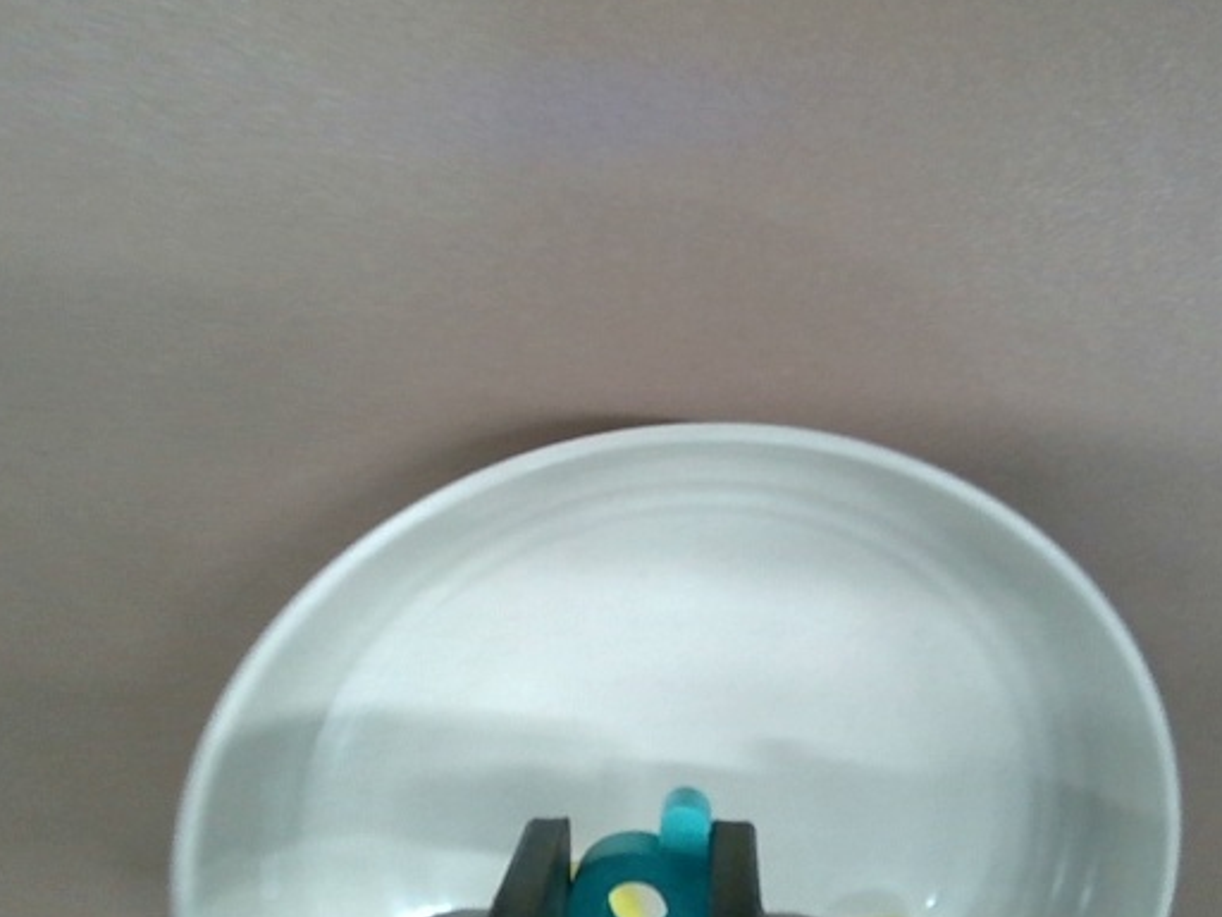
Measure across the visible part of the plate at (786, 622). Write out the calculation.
Actual size ≈ 17.8 cm
Edge pixels: (229, 686), (1169, 753)
Size in the image = √((1169 - 229)² + (753 - 686)²) = 942 px
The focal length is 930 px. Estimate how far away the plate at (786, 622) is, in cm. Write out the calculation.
Distance from the camera = focal length × actual size / size in the image = 930 × 17.8 / 942 = 17.6 cm
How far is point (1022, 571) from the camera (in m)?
0.177
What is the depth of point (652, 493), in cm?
17.2
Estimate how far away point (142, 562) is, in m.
0.179
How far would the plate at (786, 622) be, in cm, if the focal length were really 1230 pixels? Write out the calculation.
Distance from the camera = focal length × actual size / size in the image = 1230 × 17.8 / 942 = 23.2 cm
